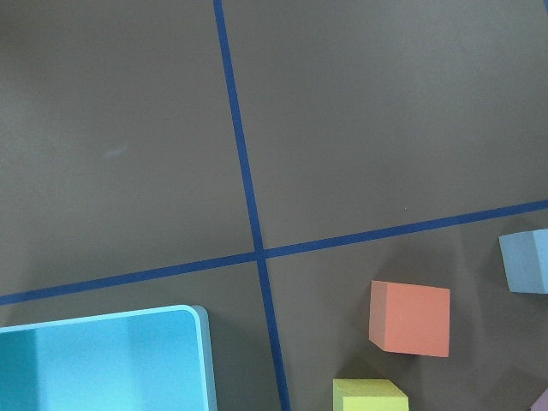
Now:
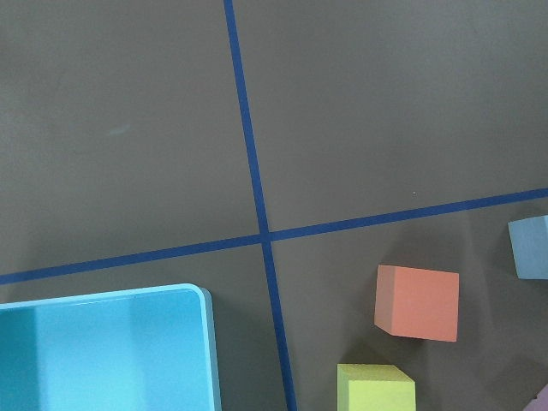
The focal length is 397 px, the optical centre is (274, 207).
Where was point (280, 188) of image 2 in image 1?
[274, 206]
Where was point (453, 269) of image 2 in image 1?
[444, 284]
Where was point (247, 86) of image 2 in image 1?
[240, 107]
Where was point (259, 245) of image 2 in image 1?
[255, 262]
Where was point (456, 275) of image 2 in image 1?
[447, 290]
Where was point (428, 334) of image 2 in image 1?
[420, 350]
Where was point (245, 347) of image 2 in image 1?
[241, 363]
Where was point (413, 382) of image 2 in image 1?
[406, 397]
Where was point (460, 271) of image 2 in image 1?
[451, 286]
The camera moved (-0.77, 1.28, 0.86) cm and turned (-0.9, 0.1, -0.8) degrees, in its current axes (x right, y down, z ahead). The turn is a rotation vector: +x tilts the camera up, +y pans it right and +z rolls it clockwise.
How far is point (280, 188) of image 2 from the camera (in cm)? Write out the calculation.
Same point in image 1: (274, 206)
Lens distortion: small
Without the rotation = (274, 206) rotated by (0.9, -0.1, 0.8) degrees = (273, 200)
Parallax in y = 200 − 188 = 12 px
Pixels from centre = 200 − 207 = -7 px
Depth = (focal length × move down − pixels from centre × move ahead) / parallax = (397 × 1.28 − (-7) × 0.86) / 12 = (508.16 − (-6.02)) / 12 = 514.18 / 12 = 42.8 cm
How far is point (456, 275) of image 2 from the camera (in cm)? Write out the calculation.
Same point in image 1: (447, 290)
Lens distortion: small
Without the rotation = (447, 290) rotated by (0.9, -0.1, 0.8) degrees = (444, 286)
Parallax in x = 444 − 456 = -12 px
Pixels from centre = 444 − 274 = 170 px
Depth = (focal length × move right − pixels from centre × move ahead) / parallax = (397 × (-0.77) − 170 × 0.86) / (-12) = (-305.69 − 146.2) / (-12) = -451.89 / (-12) = 37.7 cm
